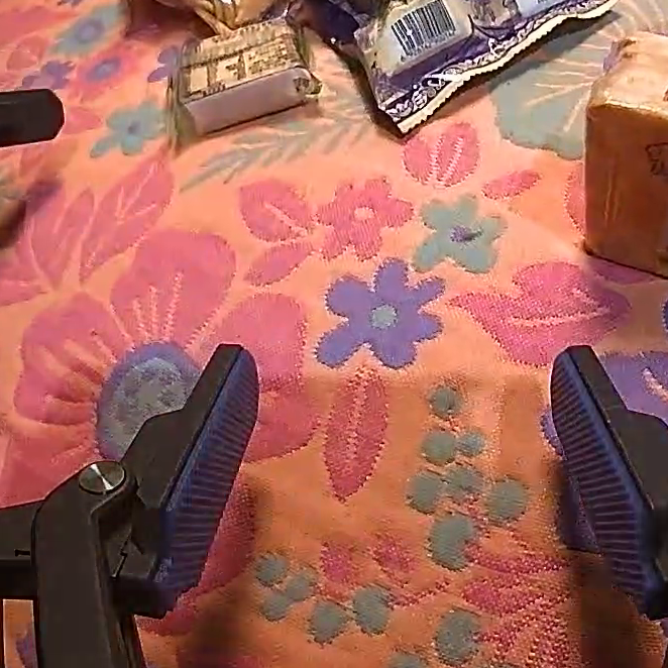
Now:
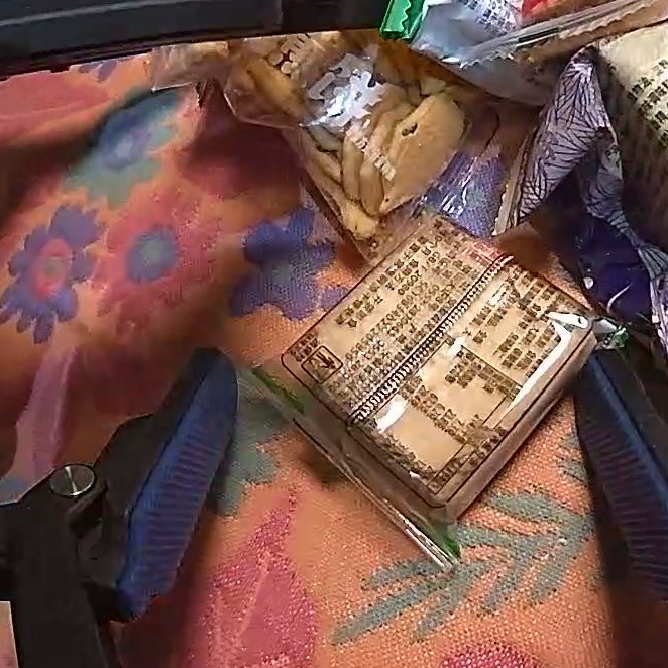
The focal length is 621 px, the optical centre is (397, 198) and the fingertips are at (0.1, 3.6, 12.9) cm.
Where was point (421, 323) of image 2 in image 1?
[233, 51]
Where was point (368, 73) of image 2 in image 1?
out of view
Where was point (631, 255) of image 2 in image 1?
[352, 20]
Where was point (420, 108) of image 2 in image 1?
out of view
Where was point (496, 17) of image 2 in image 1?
out of view
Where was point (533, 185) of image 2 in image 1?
out of view
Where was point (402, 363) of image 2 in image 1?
[223, 62]
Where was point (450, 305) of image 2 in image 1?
[250, 41]
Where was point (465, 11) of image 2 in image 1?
out of view
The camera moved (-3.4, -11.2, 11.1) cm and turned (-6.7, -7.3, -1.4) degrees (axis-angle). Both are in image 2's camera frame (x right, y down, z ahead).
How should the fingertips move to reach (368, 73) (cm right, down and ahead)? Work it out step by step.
Same point in image 1: out of view, so can't triangulate
Estimated depth: about 13.5 cm
Right of the camera = (x - centre x) * depth / focal length = (368 - 397) * 13.5 / 621 = -0.6 cm
Down from the camera = (y - centre y) * depth / focal length = (73 - 198) * 13.5 / 621 = -2.7 cm
From the fingertips = (right, down, depth) - fingertips = (-0.6, -2.7, 13.5) - (0.1, 3.6, 12.9) = (-0.7, -6.3, 0.6) cm
Between the fingers? no
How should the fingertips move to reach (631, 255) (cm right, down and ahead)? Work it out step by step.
Same point in image 1: (352, 20)
Lens distortion: small
Corrected for the turn = (352, 20) rotated by (6.7, 7.3, 1.4) degrees = (437, -62)
Shift in y = -62 - 255 = -317 px
Pixels from centre = -62 - 198 = -260 px
Depth = (focal length * move down - pixels from centre * move ahead) / shift = (621 * (-11.2) - (-260) * 11.1) / (-317) = (-6955.2 - (-2886)) / (-317) = -4069.2 / (-317) = 12.8 cm
Right of the camera: about 5.1 cm
Down from the camera: about 1.2 cm
From the fingertips = (right, down, depth) - fingertips = (5.1, 1.2, 12.8) - (0.1, 3.6, 12.9) = (5.0, -2.4, -0.1) cm
Between the fingers? no
